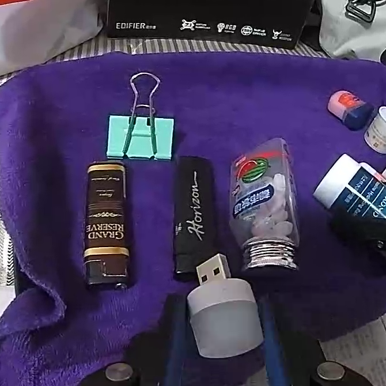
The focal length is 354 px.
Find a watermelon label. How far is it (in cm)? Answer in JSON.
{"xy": [266, 206], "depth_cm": 17.8}
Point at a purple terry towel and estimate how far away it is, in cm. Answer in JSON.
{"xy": [257, 103], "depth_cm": 28.0}
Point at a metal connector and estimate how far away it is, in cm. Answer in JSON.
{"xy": [212, 271], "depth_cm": 13.6}
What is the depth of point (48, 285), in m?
0.13
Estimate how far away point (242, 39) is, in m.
0.35
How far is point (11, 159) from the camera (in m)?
0.17
